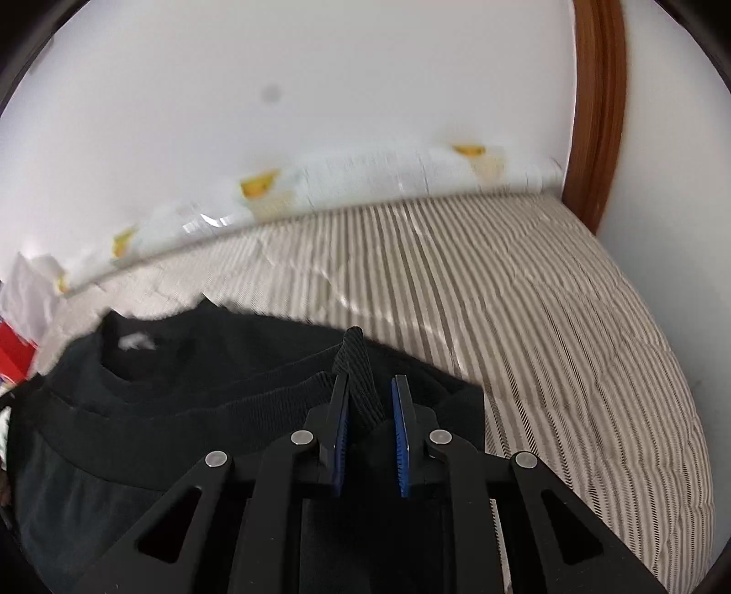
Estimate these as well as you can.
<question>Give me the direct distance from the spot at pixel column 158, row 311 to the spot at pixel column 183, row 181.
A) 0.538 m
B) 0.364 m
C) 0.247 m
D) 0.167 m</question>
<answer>D)</answer>
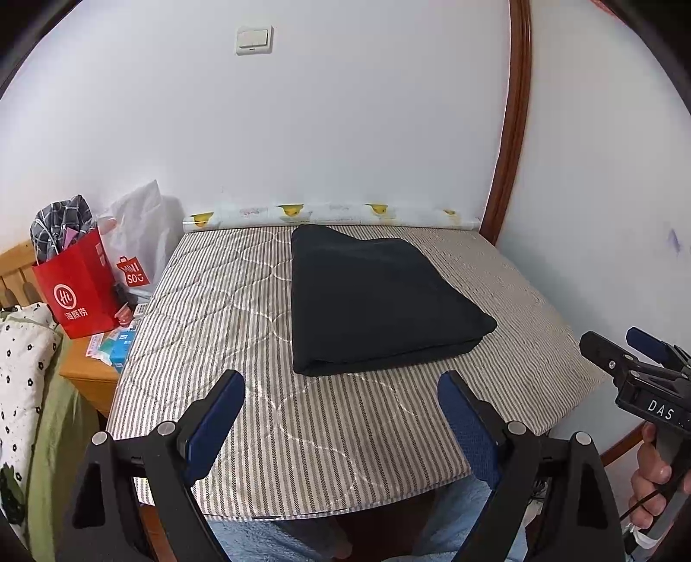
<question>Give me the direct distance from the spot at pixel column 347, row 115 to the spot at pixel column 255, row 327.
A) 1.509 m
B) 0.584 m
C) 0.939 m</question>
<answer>B)</answer>
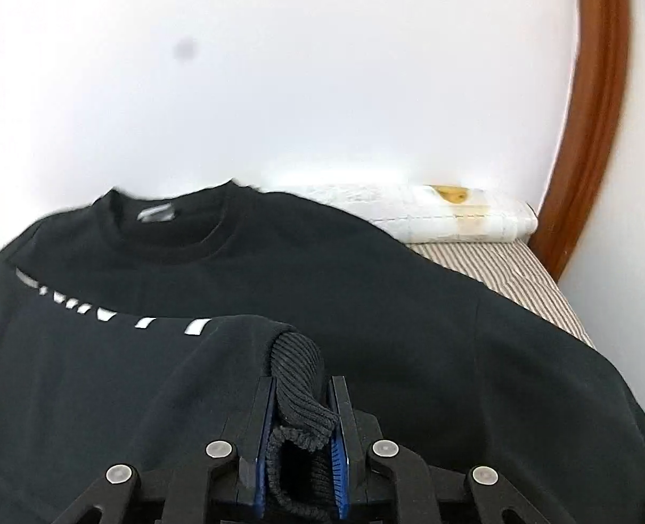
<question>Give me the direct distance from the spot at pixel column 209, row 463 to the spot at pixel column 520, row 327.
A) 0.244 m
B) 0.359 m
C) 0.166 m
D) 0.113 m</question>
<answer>A)</answer>
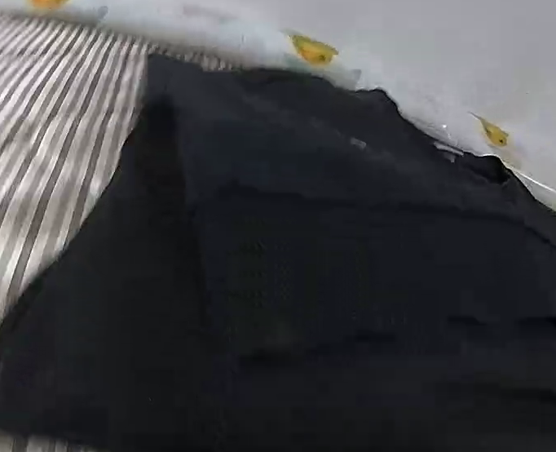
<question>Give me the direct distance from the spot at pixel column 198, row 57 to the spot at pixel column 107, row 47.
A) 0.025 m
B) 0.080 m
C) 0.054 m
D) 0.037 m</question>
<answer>B)</answer>
